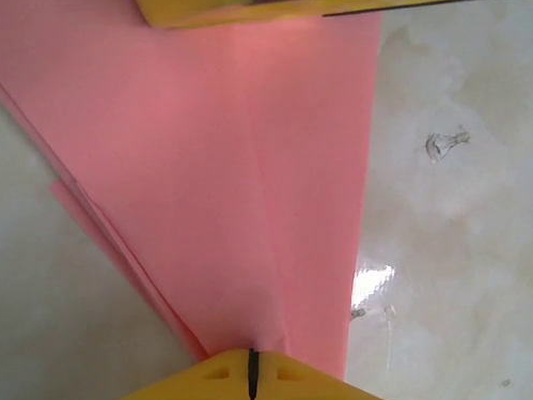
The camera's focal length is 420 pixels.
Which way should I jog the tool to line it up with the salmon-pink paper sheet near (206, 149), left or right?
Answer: left
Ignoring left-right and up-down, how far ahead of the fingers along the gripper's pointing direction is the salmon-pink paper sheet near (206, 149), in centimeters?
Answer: 1.9 centimeters
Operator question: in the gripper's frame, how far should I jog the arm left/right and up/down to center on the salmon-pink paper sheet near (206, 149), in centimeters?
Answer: 1.0 centimeters left, then 4.6 centimeters up
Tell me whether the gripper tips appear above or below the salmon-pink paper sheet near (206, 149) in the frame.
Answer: below
